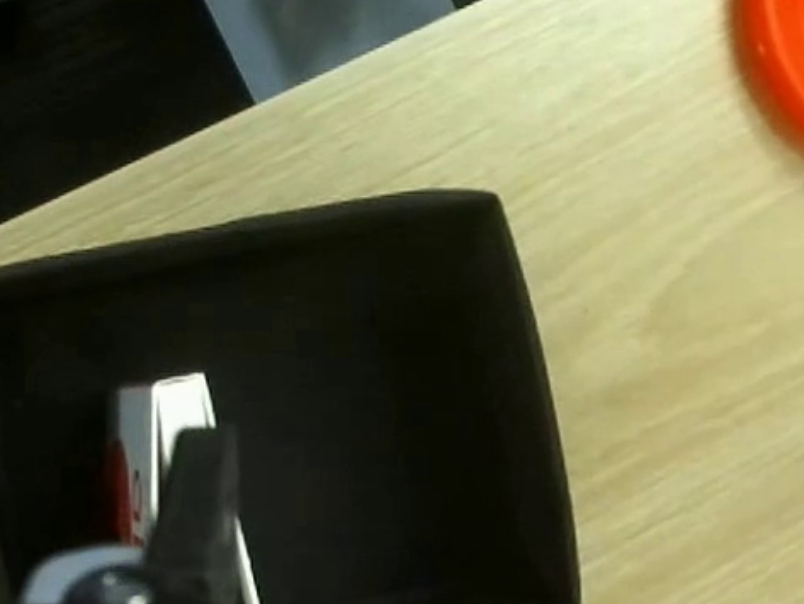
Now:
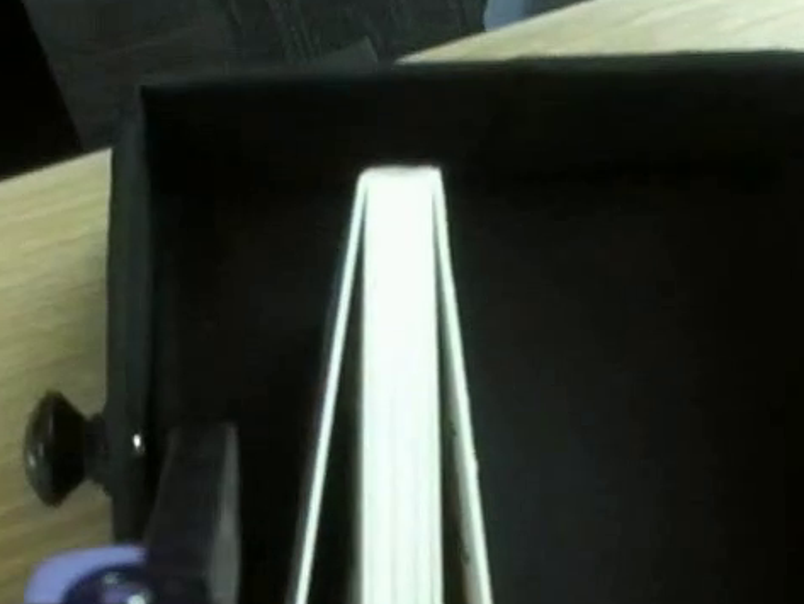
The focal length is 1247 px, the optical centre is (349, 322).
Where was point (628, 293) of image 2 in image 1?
[321, 329]
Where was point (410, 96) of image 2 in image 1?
[156, 248]
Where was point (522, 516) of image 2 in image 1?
[264, 501]
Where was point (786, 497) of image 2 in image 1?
[439, 457]
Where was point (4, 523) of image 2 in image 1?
out of view
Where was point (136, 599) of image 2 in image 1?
on the gripper
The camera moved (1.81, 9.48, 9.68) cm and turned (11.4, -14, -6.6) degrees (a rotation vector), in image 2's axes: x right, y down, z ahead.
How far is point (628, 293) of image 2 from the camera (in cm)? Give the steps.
Match in image 1: (321, 329)
Lens distortion: small
With the camera's turn undone = (321, 329) rotated by (-11.4, 14, 6.6) degrees = (618, 600)
Shift in y = 600 - 293 = 307 px
Pixels from centre = 600 - 322 = 278 px
Depth = (focal length * move down - pixels from centre * move ahead) / shift = (1247 * 9.48 - 278 * 9.68) / 307 = (11821.56 - 2691.04) / 307 = 9130.52 / 307 = 29.7 cm
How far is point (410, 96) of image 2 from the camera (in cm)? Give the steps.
Match in image 1: (156, 248)
Lens distortion: small
With the camera's turn undone = (156, 248) rotated by (-11.4, 14, 6.6) degrees = (458, 494)
Shift in y = 494 - 96 = 398 px
Pixels from centre = 494 - 322 = 172 px
Depth = (focal length * move down - pixels from centre * move ahead) / shift = (1247 * 9.48 - 172 * 9.68) / 398 = (11821.56 - 1664.96) / 398 = 10156.6 / 398 = 25.5 cm
